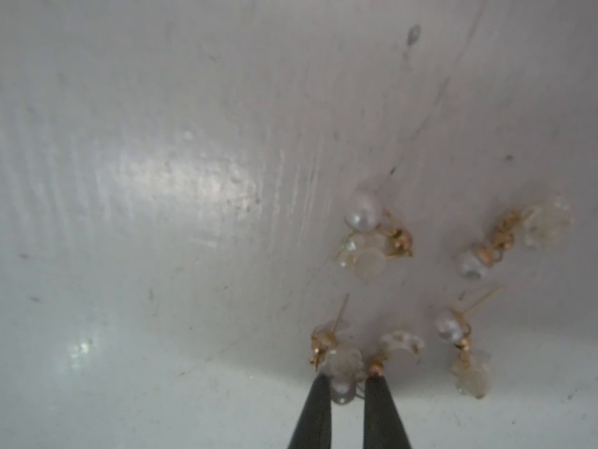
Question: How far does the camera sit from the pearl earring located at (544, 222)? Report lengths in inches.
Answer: 2.7 inches

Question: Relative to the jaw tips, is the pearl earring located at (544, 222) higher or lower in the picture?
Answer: higher

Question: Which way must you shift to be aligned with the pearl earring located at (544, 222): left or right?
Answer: right

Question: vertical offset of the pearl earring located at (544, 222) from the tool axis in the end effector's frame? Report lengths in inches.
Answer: up 2.1 inches

